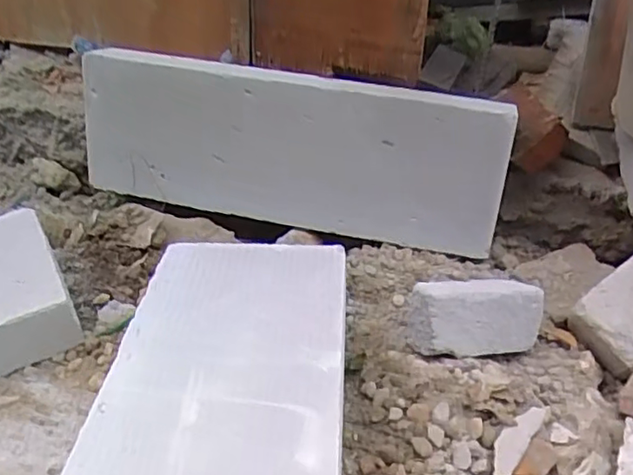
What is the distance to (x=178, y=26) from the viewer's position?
3.531 feet

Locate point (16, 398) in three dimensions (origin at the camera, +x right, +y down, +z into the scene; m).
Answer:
(-0.313, 0.168, 0.655)

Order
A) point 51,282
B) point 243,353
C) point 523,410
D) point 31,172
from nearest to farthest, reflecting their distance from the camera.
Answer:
point 243,353
point 523,410
point 51,282
point 31,172

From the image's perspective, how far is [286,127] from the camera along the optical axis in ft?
2.649

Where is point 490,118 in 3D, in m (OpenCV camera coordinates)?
(0.213, -0.145, 0.757)

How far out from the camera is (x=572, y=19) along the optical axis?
107.2 cm

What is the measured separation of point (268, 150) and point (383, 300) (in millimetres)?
254

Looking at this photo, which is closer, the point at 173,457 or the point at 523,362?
the point at 173,457

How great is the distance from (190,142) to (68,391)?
0.354 meters

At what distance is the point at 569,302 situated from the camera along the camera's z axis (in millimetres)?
772

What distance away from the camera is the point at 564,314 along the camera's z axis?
760 mm

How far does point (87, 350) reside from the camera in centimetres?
70.8

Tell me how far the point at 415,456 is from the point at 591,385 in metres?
0.245

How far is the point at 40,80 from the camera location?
40.33 inches

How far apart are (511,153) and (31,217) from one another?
1.983 feet

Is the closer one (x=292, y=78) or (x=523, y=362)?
(x=523, y=362)

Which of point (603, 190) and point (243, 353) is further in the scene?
point (603, 190)

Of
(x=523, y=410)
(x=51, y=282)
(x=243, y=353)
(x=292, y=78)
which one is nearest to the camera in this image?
(x=243, y=353)

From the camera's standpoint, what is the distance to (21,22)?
42.58 inches

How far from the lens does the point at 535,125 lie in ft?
2.652

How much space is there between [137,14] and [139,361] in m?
0.763

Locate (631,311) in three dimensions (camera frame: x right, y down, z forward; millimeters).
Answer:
(352, 83, 687)

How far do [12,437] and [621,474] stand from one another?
0.590 meters
